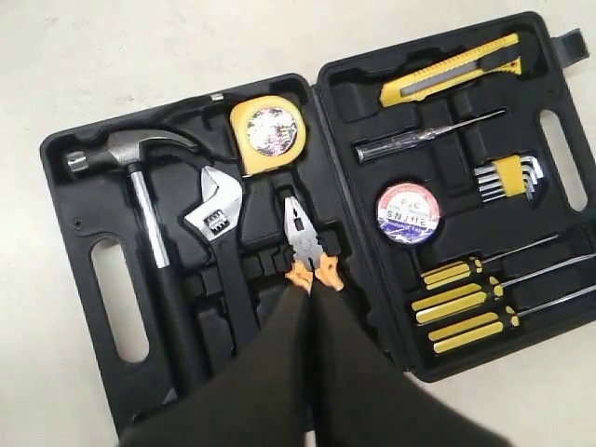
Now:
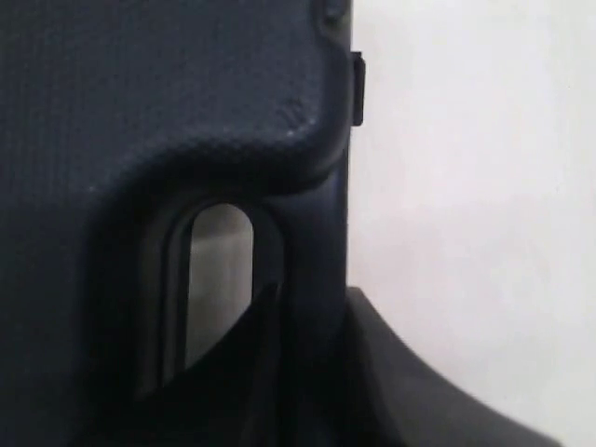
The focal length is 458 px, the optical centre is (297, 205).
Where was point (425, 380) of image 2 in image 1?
on the gripper
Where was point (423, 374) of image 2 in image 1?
on the gripper
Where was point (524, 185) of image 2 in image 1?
[592, 112]
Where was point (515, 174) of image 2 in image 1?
[585, 108]
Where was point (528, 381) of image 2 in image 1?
out of view
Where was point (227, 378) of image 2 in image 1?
on the gripper
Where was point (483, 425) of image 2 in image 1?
on the gripper
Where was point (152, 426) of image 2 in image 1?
on the gripper
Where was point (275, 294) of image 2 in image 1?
on the gripper
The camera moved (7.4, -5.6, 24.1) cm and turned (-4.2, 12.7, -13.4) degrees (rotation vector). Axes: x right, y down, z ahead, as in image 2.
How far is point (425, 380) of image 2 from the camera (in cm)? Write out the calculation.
Match in image 1: it moves with the camera, so can't triangulate
Estimated depth ≈ 7.4 cm
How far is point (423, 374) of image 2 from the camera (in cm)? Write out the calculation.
Match in image 1: it moves with the camera, so can't triangulate
Estimated depth ≈ 7.6 cm
